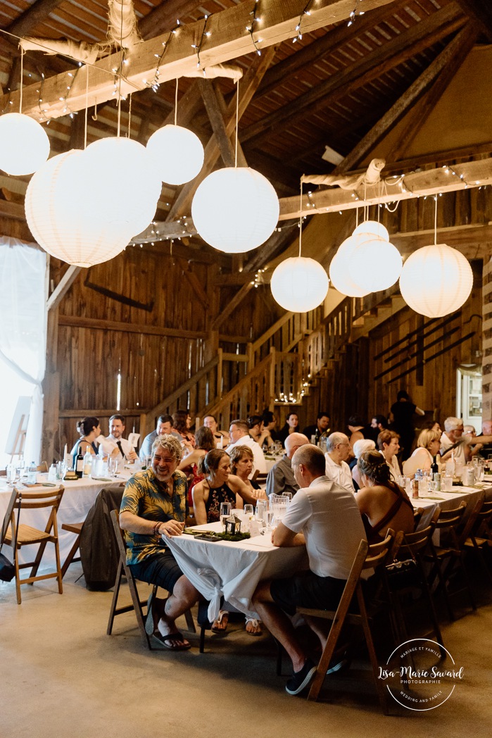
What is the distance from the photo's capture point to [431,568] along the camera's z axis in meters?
5.34

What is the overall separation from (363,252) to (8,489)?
3456 millimetres

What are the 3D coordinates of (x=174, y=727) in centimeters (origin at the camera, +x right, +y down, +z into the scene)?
(-33, 167, 325)

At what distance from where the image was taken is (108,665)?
13.0ft

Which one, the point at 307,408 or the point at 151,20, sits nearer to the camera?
the point at 151,20

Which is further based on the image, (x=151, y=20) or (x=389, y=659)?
(x=151, y=20)

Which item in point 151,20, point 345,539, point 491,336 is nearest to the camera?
point 345,539

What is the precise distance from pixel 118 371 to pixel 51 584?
5263 mm

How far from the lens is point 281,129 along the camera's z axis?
11.0 m

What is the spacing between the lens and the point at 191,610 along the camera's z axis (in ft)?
17.1

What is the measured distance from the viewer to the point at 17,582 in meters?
5.07

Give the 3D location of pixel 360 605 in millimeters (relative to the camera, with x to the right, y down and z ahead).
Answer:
(591, 1216, 3584)

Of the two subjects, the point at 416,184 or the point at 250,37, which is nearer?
the point at 250,37

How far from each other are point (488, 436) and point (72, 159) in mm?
6256

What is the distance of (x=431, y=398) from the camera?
43.4 feet

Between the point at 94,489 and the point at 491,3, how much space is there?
4.78 m

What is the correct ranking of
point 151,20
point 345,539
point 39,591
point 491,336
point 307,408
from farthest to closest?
point 307,408 → point 491,336 → point 151,20 → point 39,591 → point 345,539

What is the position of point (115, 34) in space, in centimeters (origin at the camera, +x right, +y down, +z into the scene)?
(-94, -239, 498)

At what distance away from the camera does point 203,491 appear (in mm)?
4844

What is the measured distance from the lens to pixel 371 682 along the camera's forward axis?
12.6ft

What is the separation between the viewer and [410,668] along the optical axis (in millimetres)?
3984

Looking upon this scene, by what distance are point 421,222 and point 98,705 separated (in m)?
7.96

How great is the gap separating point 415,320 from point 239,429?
23.8ft
